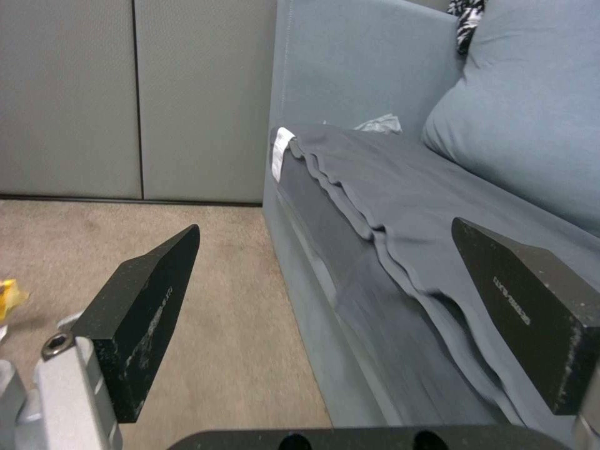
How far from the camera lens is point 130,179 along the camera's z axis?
94.3 centimetres

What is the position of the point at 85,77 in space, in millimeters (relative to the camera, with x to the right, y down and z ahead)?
(-566, -287, 788)

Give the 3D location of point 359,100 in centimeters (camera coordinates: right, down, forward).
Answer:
(16.0, -26.0, 85.6)

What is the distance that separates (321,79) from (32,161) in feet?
2.687

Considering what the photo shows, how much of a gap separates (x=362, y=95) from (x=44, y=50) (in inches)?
31.85

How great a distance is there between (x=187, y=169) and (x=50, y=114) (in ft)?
1.179

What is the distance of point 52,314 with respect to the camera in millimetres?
599

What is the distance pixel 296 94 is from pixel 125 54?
0.456m

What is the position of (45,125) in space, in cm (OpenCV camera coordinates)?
(-69.2, -19.8, 81.1)

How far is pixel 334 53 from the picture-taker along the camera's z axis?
2.586ft

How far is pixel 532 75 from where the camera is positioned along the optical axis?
0.569 m

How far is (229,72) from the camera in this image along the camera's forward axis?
2.890 feet

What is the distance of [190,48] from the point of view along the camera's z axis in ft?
2.709

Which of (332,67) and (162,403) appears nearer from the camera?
(162,403)

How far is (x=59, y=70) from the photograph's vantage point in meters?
0.762

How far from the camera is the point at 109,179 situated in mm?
925

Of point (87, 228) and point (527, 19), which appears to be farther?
point (87, 228)

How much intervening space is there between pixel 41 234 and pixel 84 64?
348 millimetres

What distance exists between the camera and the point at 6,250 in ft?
2.315

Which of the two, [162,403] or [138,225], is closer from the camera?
[162,403]

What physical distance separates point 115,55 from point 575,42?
39.25 inches
